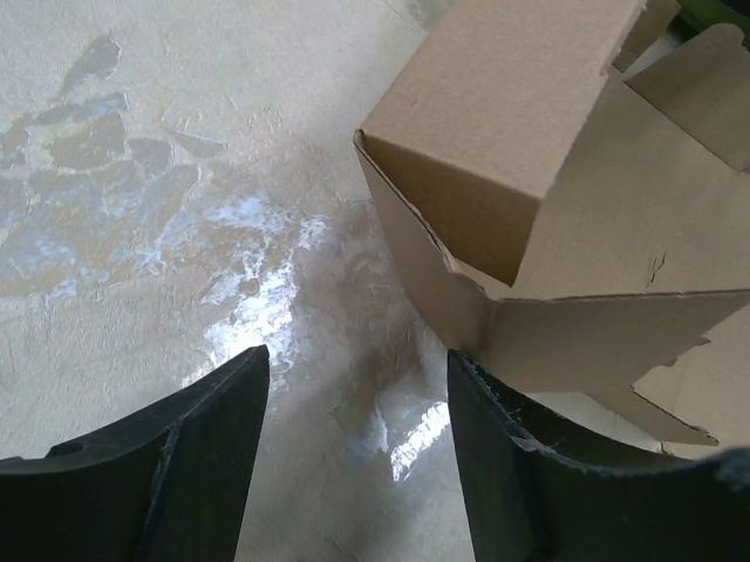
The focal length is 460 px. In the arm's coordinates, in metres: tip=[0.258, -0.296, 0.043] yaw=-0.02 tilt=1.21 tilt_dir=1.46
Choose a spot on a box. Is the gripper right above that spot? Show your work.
Box: at (481, 151)
Where the gripper would land: (340, 375)
Gap right in the picture ≈ 0.017 m
Gap up in the picture ≈ 0.040 m
Picture right, in the arm's axes = (cos(yaw), sin(yaw)) = (cos(-0.02), sin(-0.02)) = (1.000, -0.020)
Picture up, in the arm's axes = (-sin(yaw), cos(yaw)) = (0.020, 1.000)
Move = gap right × picture right + gap up × picture up = 0.017 × (1.000, -0.020) + 0.040 × (0.020, 1.000) = (0.018, 0.040) m
New position = tip + move = (0.258, -0.296) + (0.018, 0.040) = (0.276, -0.256) m
Length of the move = √(0.018² + 0.040²) = 0.044 m
Lined up (within 0.02 m)? 0.044 ≥ 0.02, so no
